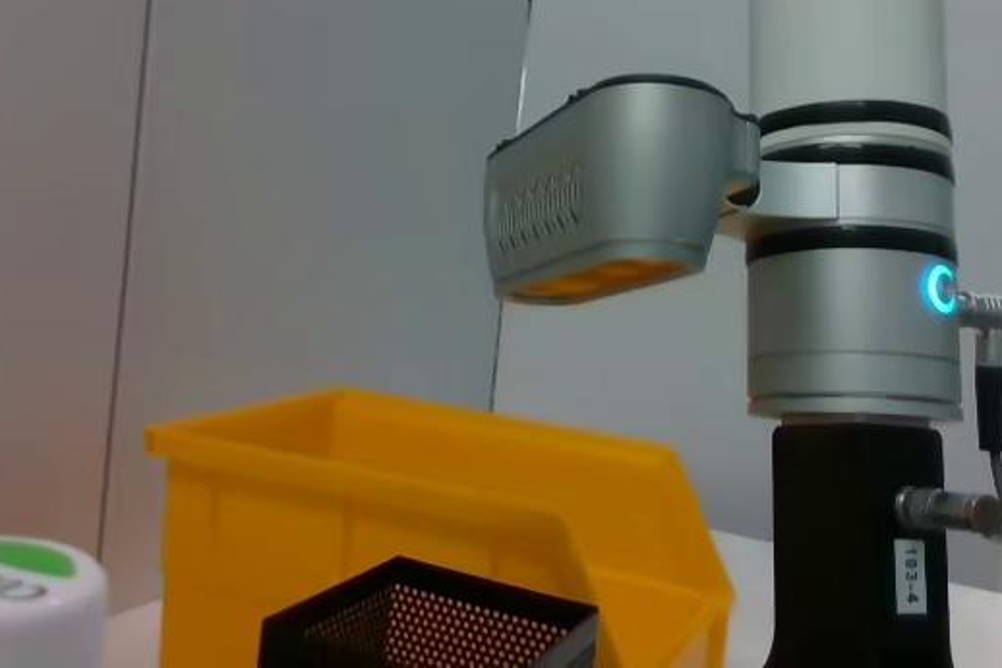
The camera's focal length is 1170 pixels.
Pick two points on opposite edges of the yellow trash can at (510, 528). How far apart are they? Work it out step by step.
Actual size ≈ 23.0 cm
Edge pixels: (165, 528), (707, 528)
Size in the image = 707 − 165 = 542 px
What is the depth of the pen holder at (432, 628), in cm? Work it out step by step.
Actual size ≈ 9.3 cm
Edge pixels: (277, 612), (598, 612)
Size in the image = 598 − 277 = 321 px
Distance from the camera = focal length × actual size / size in the image = 1170 × 9.3 / 321 = 33.9 cm
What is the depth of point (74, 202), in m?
0.544
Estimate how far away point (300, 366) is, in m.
0.708
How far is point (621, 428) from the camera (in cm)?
93.9
